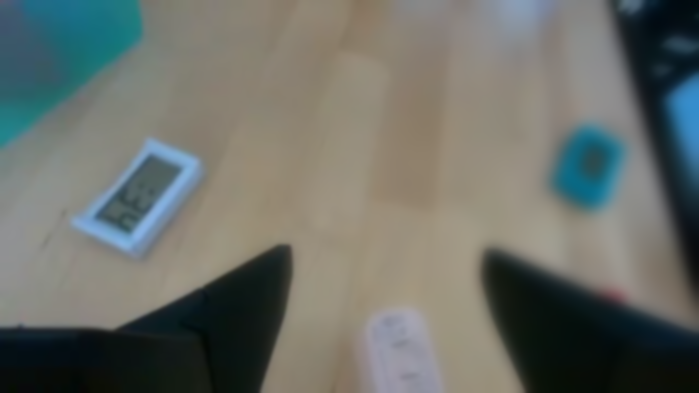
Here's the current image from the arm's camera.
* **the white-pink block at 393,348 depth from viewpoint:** 14.8 cm
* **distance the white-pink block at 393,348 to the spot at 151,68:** 24.9 cm
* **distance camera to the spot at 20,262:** 17.9 cm
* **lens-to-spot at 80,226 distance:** 17.7 cm
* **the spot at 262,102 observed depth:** 25.5 cm
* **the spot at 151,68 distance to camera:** 25.3 cm
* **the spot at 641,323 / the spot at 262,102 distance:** 24.4 cm
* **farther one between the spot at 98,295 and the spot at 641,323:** the spot at 98,295
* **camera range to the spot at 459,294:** 21.1 cm
